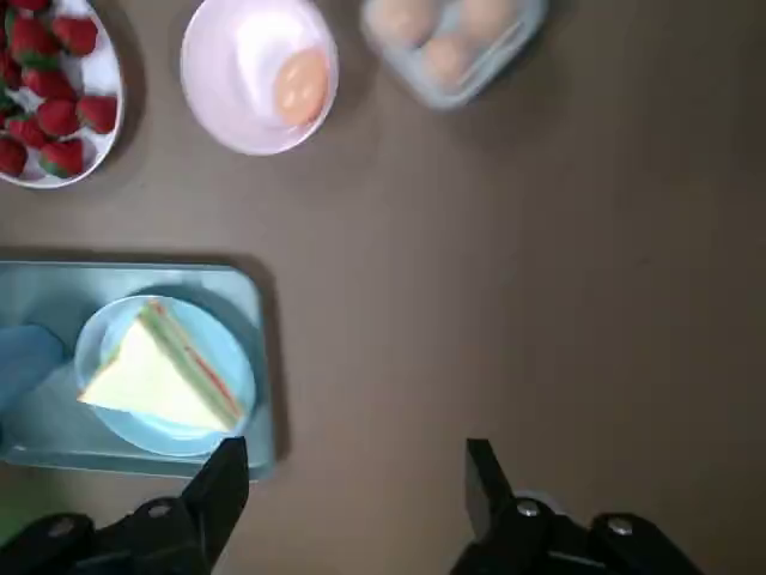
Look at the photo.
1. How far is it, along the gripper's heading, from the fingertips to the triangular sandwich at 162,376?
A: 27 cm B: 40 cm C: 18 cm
A
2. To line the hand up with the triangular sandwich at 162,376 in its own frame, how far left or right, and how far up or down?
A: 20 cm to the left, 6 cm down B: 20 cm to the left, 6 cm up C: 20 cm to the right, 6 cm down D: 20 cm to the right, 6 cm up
A
